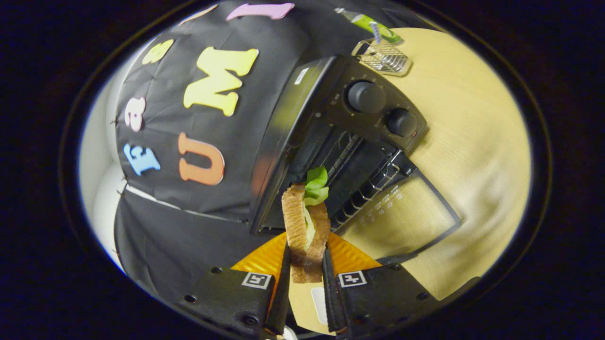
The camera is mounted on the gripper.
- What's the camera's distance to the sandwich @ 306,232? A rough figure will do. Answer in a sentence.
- I'd estimate 11 cm.
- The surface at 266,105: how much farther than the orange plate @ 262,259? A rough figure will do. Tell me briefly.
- Around 47 cm deeper.
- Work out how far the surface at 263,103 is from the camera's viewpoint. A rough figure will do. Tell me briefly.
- Depth: 55 cm.
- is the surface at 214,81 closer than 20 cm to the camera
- no
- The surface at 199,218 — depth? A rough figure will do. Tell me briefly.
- Somewhere near 84 cm.
